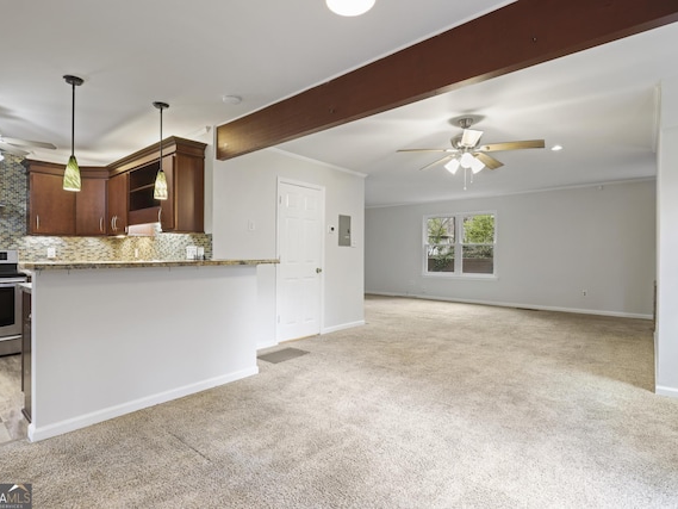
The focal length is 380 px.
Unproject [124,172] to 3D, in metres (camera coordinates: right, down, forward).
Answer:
(-2.70, -1.03, 4.80)

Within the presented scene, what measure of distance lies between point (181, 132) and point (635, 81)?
4.26m

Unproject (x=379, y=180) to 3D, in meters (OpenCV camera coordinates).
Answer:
(0.72, -1.30, 6.75)

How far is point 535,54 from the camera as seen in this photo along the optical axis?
6.34ft

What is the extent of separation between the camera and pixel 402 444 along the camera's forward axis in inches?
90.1

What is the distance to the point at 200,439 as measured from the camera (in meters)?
2.33

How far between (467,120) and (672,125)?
1551 millimetres

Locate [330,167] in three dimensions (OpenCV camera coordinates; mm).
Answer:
(-120, -1252, 5503)

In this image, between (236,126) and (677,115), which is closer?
(677,115)

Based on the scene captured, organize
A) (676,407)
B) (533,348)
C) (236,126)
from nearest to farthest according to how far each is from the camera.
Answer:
1. (676,407)
2. (236,126)
3. (533,348)

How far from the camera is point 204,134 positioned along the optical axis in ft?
13.7

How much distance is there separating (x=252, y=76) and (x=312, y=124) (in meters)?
0.57

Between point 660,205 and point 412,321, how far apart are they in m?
3.87

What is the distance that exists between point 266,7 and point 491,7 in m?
1.20

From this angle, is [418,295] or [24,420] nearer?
[24,420]

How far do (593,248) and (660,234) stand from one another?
4.51 meters

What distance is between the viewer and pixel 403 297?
9601mm

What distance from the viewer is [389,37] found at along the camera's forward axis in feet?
7.62

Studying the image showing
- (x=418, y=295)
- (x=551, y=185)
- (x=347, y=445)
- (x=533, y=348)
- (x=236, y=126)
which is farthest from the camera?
(x=418, y=295)

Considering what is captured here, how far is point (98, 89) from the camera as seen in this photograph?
3.11m

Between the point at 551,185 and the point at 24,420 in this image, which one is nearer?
the point at 24,420

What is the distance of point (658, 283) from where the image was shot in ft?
10.4

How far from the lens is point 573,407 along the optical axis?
2.87m
